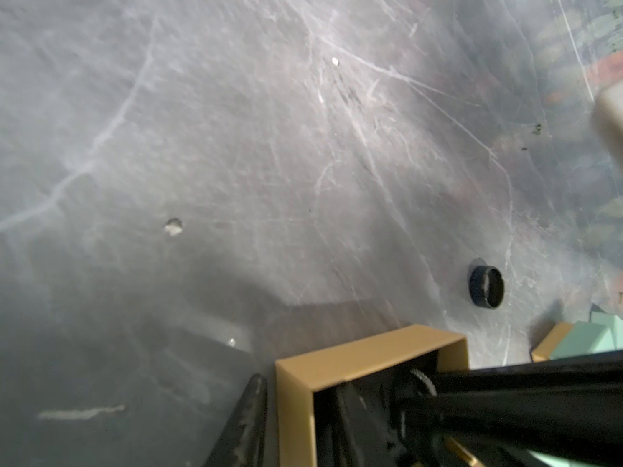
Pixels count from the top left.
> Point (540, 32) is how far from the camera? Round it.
about 21 cm
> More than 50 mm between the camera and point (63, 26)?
yes
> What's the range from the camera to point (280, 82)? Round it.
about 10 cm
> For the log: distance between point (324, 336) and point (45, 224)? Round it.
about 9 cm
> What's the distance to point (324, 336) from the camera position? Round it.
about 11 cm
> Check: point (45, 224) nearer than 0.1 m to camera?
yes
